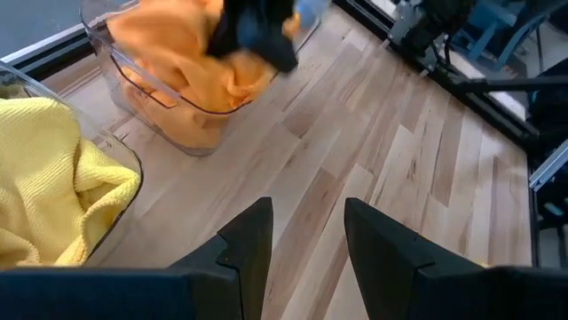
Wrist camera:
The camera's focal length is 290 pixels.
Prompt: gripper too close to the bright yellow fluffy microfiber towel located at (67, 189). which way should it move sideways, left or right?
a) right
b) left
Response: a) right

Prompt: which way from the orange towel located at (162, 31) are the jaws in the image, right or left?
a) left
b) right
Response: b) right

Prompt: The bright yellow fluffy microfiber towel located at (67, 189) remains still. In the picture, must the orange towel located at (162, 31) travel down or up to get to it?
a) up
b) down
Response: b) down

